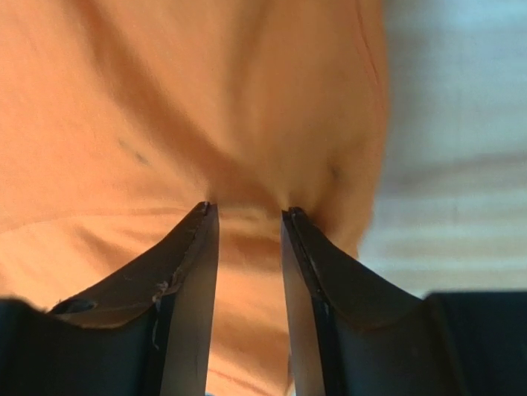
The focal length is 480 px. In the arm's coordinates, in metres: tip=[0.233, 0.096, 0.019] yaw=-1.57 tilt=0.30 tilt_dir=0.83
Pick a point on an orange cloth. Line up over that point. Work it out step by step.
Orange cloth: pixel (81, 59)
Where the gripper would land: (251, 199)
Offset right in the image ~ -0.050 m
Offset up in the image ~ 0.043 m
Image right, in the arm's axes = (cos(yaw), sin(yaw)) = (cos(-1.57), sin(-1.57)) = (0.001, -1.000)
Image up, in the arm's axes = (-sin(yaw), cos(yaw)) = (1.000, 0.001)
Move = offset right * image right + offset up * image up = -0.050 * (0.001, -1.000) + 0.043 * (1.000, 0.001) = (0.043, 0.050) m
New position = tip + move = (0.233, 0.096) + (0.043, 0.050) = (0.276, 0.146) m
Distance to move = sqrt(0.043**2 + 0.050**2) = 0.066 m
Already lined up (within 0.02 m)? 0.066 >= 0.02, so no
